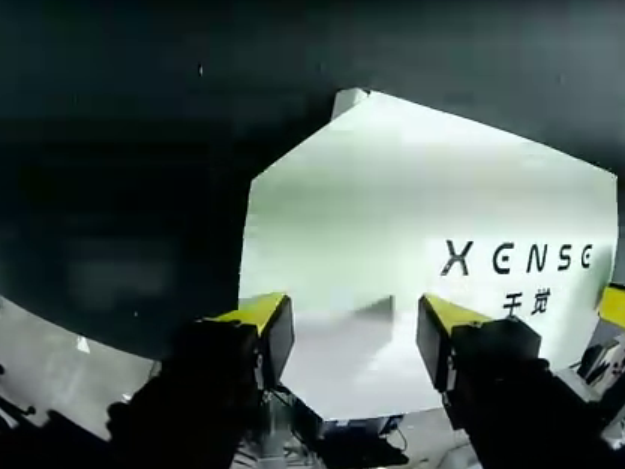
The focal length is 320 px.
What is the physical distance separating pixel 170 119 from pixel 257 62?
52 mm

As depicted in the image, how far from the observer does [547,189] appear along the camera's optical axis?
0.430 feet

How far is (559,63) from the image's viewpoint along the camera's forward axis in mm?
146

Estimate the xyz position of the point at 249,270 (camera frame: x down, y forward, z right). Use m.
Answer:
(0.013, 0.110, -0.022)

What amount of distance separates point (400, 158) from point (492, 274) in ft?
0.240

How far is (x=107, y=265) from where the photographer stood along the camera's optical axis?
0.540ft

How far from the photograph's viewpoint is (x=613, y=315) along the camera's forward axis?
12.6cm

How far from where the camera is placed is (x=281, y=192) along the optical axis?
4.17 inches

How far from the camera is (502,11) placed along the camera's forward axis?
0.429ft

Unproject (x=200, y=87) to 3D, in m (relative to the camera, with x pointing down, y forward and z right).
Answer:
(-0.068, 0.135, -0.057)

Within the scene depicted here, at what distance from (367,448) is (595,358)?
4.964ft

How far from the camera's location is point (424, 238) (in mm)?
118

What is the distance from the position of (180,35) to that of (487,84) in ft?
0.566

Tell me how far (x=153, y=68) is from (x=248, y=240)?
103mm

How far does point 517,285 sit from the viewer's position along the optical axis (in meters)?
0.136

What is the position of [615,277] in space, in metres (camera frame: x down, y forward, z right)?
(0.073, 0.245, 0.349)

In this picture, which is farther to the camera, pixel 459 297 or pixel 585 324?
pixel 585 324

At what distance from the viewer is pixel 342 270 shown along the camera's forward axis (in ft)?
0.371

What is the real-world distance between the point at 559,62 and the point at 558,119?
43mm

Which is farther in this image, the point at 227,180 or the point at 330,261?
the point at 227,180
